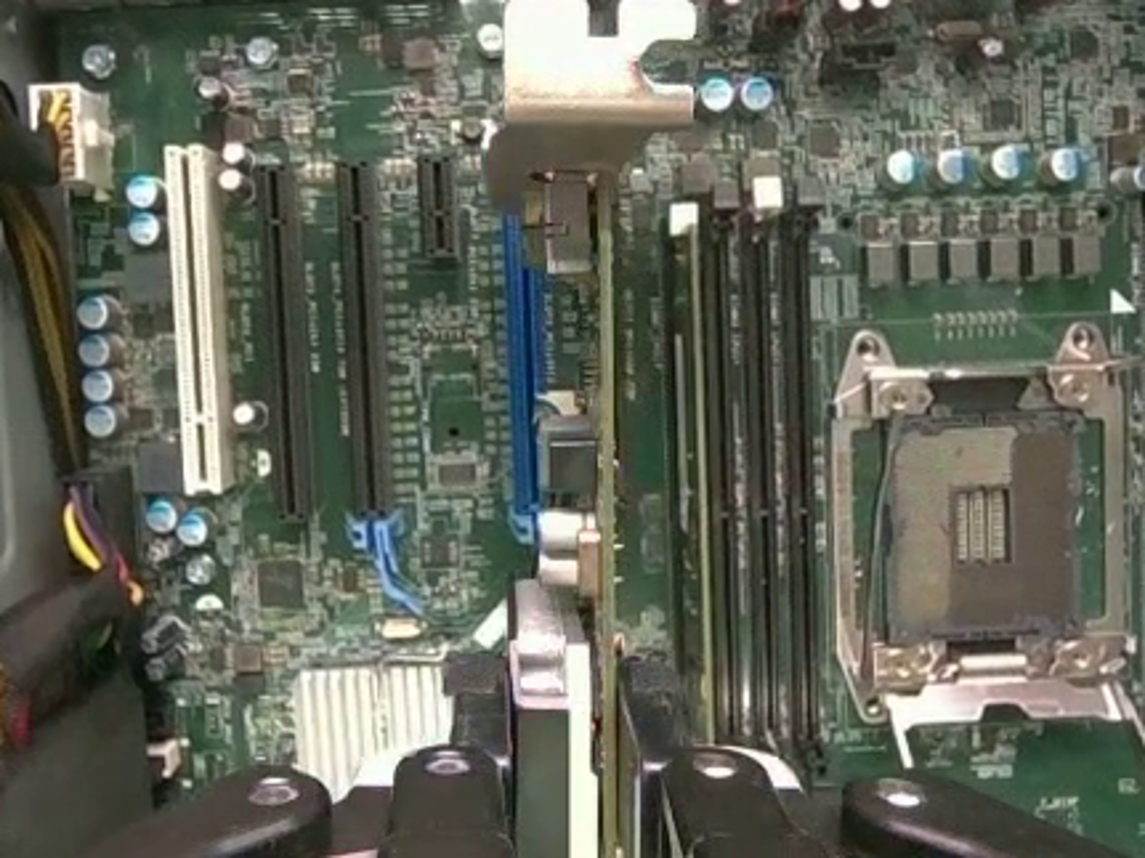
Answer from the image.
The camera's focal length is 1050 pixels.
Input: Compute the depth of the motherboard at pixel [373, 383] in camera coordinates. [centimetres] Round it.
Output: 26 cm
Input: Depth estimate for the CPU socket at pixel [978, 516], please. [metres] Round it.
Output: 0.27 m
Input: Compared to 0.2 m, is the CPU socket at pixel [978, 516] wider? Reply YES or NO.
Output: NO
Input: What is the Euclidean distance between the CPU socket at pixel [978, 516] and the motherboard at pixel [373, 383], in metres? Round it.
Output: 0.16 m
